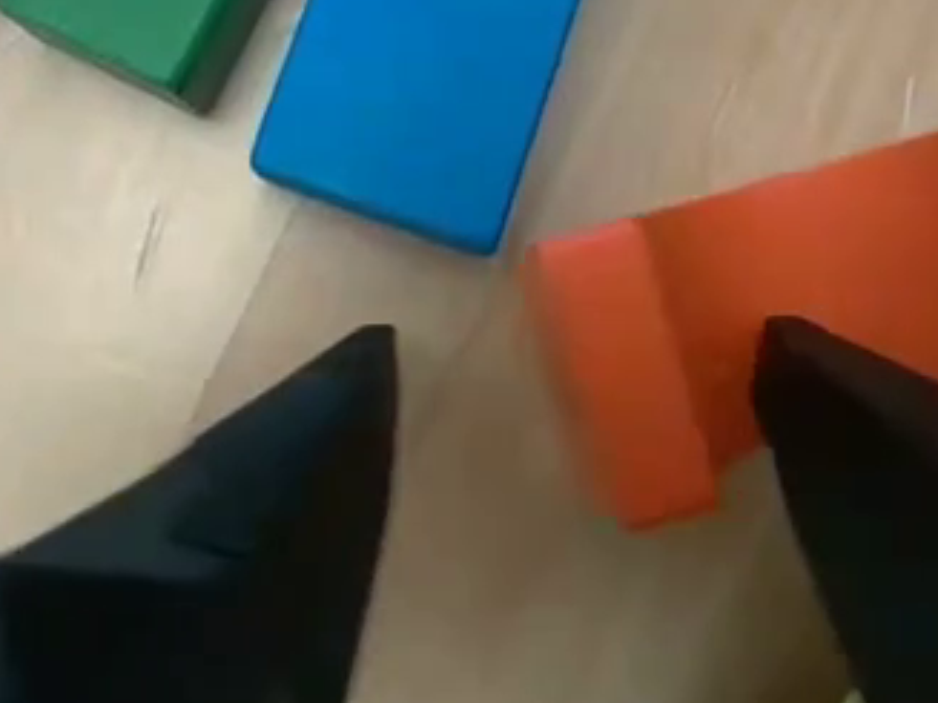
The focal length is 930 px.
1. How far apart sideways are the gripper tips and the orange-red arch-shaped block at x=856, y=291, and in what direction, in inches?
Maybe 1.2in right.
